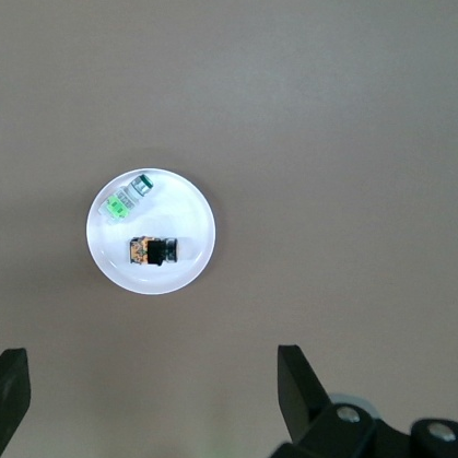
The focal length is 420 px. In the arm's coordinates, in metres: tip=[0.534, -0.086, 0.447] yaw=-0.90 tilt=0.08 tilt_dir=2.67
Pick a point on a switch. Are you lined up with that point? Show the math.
Switch: at (153, 250)
Where the gripper would land: (191, 196)
Error right in the picture ~ -0.053 m
Error up in the picture ~ -0.074 m
Picture right, in the arm's axes = (cos(yaw), sin(yaw)) = (cos(-0.90), sin(-0.90)) = (0.622, -0.783)
Picture up, in the arm's axes = (-sin(yaw), cos(yaw)) = (0.783, 0.622)
Move = error right * picture right + error up * picture up = -0.053 * (0.622, -0.783) + (-0.074) * (0.783, 0.622) = (-0.091, -0.005) m
Target = tip + move = (0.534, -0.086) + (-0.091, -0.005) = (0.443, -0.091) m
Distance to move = sqrt((-0.091)**2 + (-0.005)**2) = 0.091 m
Lined up (within 0.02 m)? 0.091 >= 0.02, so no
